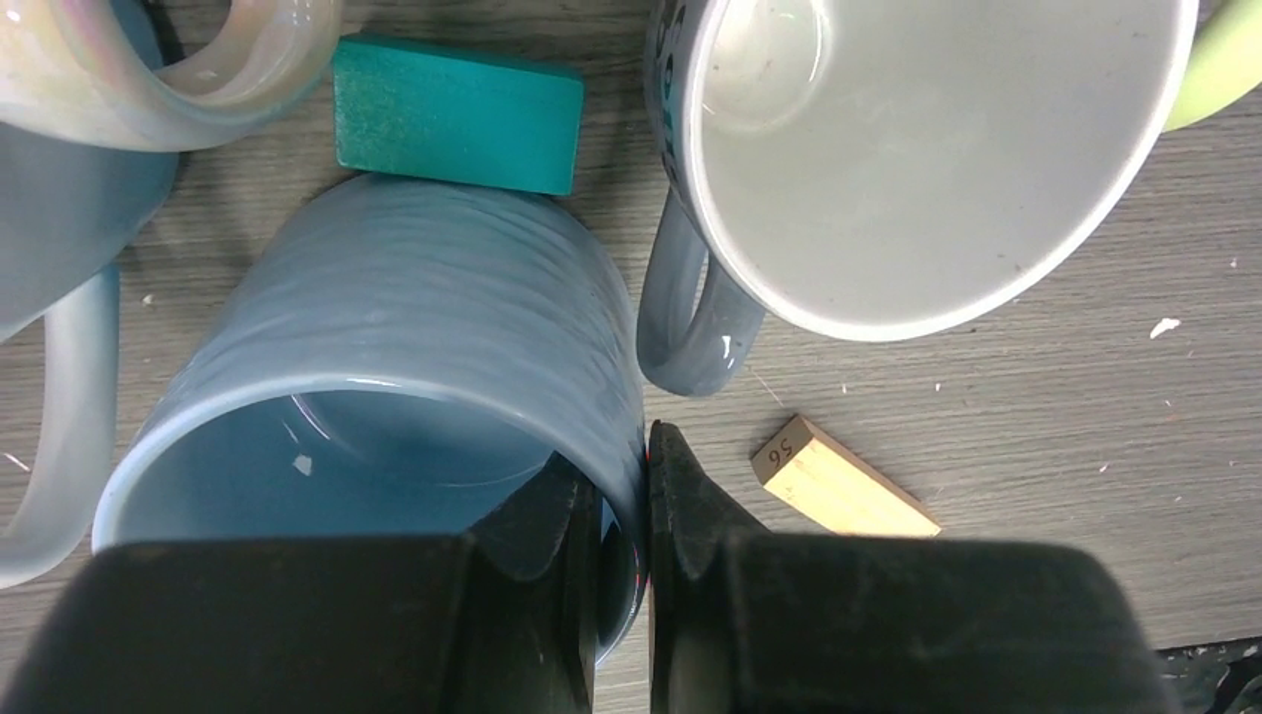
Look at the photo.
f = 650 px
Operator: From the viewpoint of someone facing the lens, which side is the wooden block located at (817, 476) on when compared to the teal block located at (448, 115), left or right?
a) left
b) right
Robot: a)
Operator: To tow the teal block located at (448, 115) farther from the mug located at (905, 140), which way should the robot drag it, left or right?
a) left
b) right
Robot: a)
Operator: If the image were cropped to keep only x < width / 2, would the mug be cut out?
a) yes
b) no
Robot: a)
